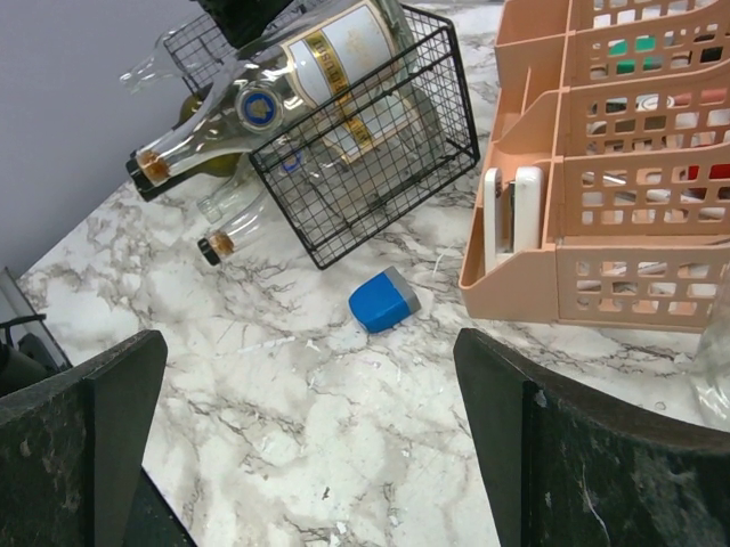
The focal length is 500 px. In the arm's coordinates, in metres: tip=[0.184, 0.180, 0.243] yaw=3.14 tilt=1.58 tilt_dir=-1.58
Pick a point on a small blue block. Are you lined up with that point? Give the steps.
Small blue block: at (384, 302)
Where the gripper would land if lowered vertically: (454, 528)
Error right in the image ~ -0.025 m
Error up in the image ~ 0.170 m
Image right, in the arm's axes = (cos(yaw), sin(yaw)) = (cos(3.14), sin(3.14)) = (-1.000, 0.002)
Image up, in the arm's axes = (-sin(yaw), cos(yaw)) = (-0.002, -1.000)
Move = error right * image right + error up * image up = -0.025 * (-1.000, 0.002) + 0.170 * (-0.002, -1.000) = (0.025, -0.170) m
Goal = tip + move = (0.184, 0.180) + (0.025, -0.170) = (0.209, 0.010) m
Length of the move = sqrt(0.025**2 + (-0.170)**2) = 0.172 m
Lined up (within 0.02 m)? 0.172 >= 0.02, so no
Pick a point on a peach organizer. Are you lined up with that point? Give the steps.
Peach organizer: at (650, 137)
Where the gripper would land if lowered vertically: (454, 528)
Error right in the image ~ 0.211 m
Error up in the image ~ 0.260 m
Image right, in the arm's axes = (cos(yaw), sin(yaw)) = (cos(3.14), sin(3.14)) = (-1.000, 0.002)
Image up, in the arm's axes = (-sin(yaw), cos(yaw)) = (-0.002, -1.000)
Move = error right * image right + error up * image up = 0.211 * (-1.000, 0.002) + 0.260 * (-0.002, -1.000) = (-0.212, -0.260) m
Goal = tip + move = (0.184, 0.180) + (-0.212, -0.260) = (-0.028, -0.080) m
Length of the move = sqrt((-0.212)**2 + (-0.260)**2) = 0.335 m
Lined up (within 0.02 m)? 0.335 >= 0.02, so no
